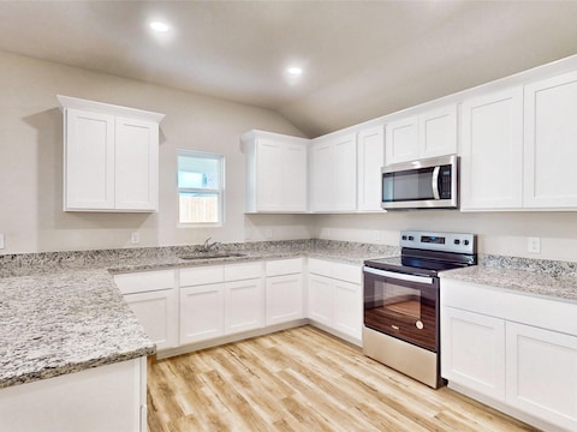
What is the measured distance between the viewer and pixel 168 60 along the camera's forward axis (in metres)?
3.05

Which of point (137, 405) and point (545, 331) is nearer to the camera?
point (137, 405)

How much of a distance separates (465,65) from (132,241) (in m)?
3.43

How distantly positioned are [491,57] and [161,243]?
135 inches

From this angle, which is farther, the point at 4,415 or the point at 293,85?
the point at 293,85

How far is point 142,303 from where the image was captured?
119 inches

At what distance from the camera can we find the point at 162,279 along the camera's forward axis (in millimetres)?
3128

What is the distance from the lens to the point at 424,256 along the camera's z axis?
127 inches

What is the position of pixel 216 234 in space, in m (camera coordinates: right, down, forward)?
(-0.83, 0.22, 3.99)

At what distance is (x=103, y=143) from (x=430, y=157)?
2.85 metres

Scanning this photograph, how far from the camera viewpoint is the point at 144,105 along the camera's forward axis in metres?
3.56

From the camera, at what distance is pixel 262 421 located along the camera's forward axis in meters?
2.21

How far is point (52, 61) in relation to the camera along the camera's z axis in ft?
10.2

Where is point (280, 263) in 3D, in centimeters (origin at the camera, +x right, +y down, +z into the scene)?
(-8, 53, 379)

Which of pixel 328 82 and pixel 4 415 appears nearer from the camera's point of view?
pixel 4 415

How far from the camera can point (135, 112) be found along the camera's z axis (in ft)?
10.4

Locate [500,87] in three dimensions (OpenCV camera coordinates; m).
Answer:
(1.53, -0.93, 2.38)

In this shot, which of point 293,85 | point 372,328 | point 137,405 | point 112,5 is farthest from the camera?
point 293,85

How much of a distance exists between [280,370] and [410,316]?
1.19 metres

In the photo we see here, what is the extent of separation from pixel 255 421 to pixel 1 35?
3.42 meters

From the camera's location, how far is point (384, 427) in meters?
2.10

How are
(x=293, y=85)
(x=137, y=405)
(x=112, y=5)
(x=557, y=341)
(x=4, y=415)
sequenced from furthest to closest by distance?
1. (x=293, y=85)
2. (x=112, y=5)
3. (x=557, y=341)
4. (x=137, y=405)
5. (x=4, y=415)

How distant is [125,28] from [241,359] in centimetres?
289
